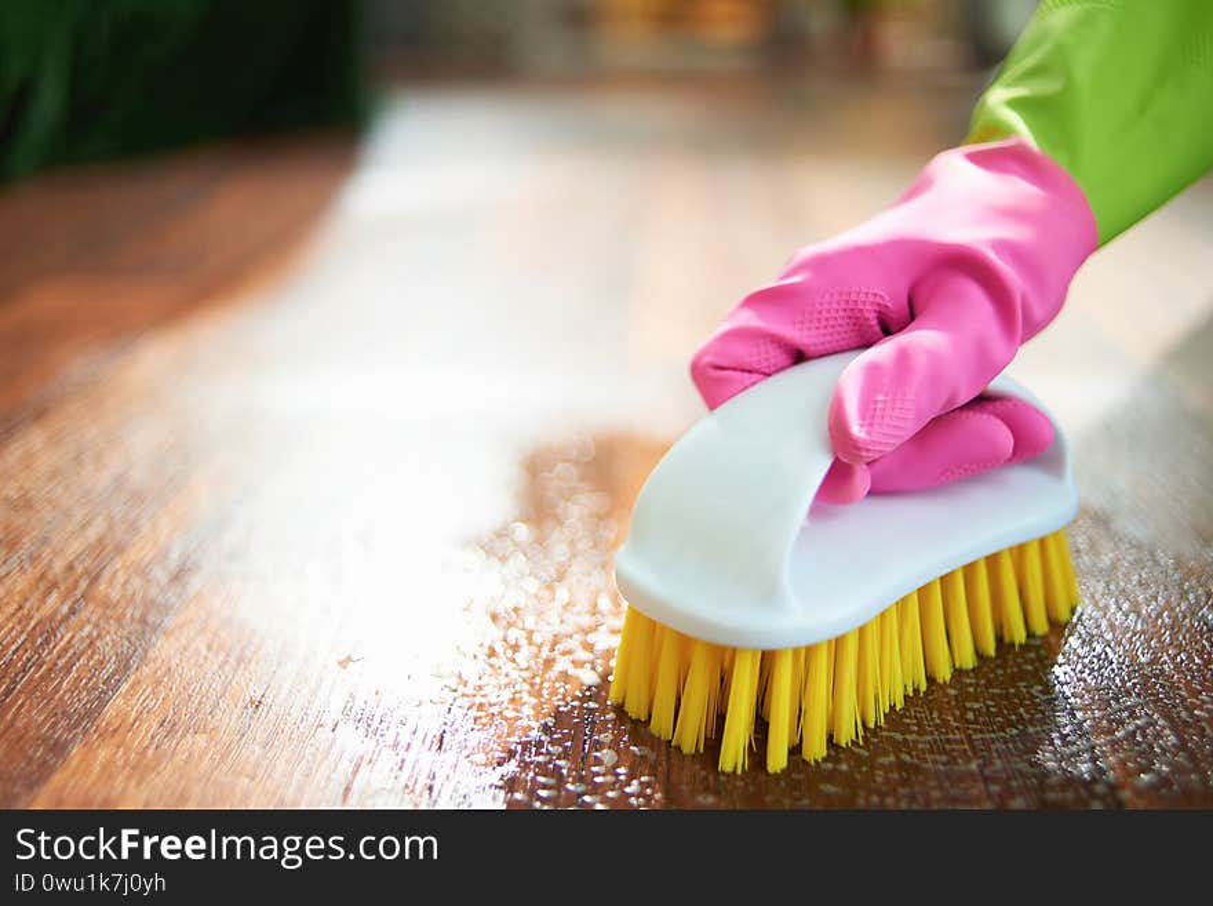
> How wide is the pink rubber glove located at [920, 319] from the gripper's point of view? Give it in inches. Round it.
4 in wide.
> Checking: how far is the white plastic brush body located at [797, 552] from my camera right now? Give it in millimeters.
Somewhere near 603 mm.
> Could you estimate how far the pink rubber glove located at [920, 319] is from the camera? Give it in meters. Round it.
Roughly 0.62 m from the viewpoint.
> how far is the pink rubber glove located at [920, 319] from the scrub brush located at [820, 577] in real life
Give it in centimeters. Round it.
I'd say 8 cm.
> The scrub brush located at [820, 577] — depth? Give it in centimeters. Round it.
Roughly 60 cm.
